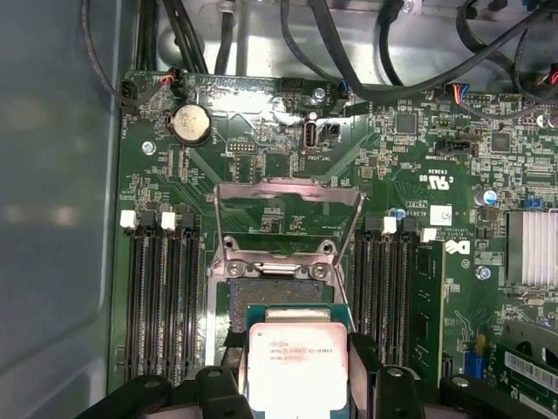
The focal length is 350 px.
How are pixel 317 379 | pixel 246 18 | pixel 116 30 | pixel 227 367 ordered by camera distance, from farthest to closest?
pixel 246 18 → pixel 116 30 → pixel 317 379 → pixel 227 367

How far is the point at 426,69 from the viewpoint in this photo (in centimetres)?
21.7

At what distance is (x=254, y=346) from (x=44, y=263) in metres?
0.090

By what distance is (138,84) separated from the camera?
0.193m

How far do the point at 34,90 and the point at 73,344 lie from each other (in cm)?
11.0

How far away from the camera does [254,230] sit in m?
0.195

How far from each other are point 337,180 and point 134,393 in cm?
14.4

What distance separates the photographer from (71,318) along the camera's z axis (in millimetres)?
153

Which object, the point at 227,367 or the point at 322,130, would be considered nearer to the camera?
the point at 227,367

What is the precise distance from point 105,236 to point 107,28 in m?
0.108

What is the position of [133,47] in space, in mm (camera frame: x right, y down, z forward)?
(-86, -100, 205)

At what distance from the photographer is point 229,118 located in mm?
196

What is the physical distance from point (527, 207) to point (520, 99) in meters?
0.065

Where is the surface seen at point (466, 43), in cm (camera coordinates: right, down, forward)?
(10.8, -9.8, 19.6)

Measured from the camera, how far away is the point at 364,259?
195mm

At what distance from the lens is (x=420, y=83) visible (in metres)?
0.196

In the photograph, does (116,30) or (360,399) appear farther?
(116,30)

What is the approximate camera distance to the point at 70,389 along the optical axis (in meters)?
0.156

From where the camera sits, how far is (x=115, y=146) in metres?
0.190

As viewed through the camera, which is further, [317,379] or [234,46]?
[234,46]

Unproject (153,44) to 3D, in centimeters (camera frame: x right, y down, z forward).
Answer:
(-7.6, -10.4, 21.0)

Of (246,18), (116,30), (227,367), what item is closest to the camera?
(227,367)

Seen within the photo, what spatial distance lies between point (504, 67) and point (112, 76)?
22.6 centimetres
